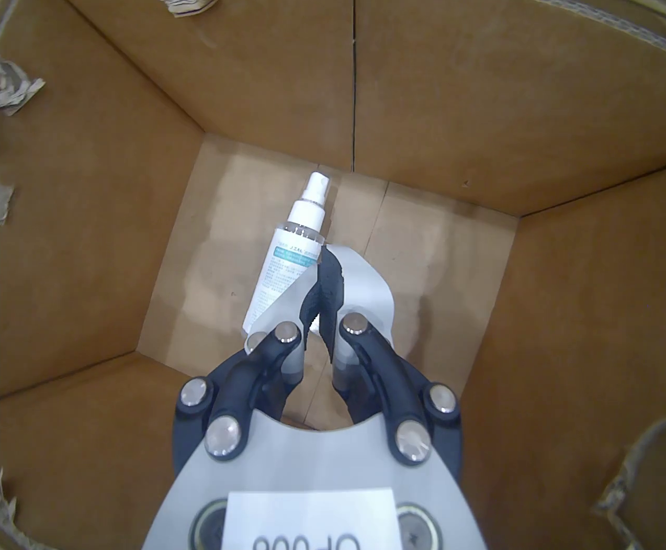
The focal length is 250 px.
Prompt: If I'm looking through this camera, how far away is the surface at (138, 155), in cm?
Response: 16.7 centimeters

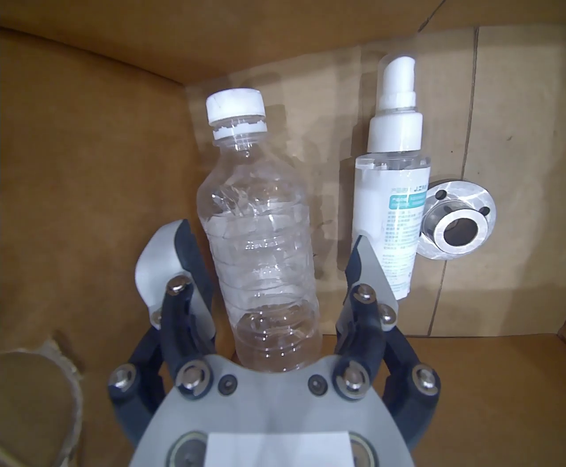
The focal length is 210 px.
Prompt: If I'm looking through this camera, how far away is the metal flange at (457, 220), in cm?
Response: 12.9 centimeters

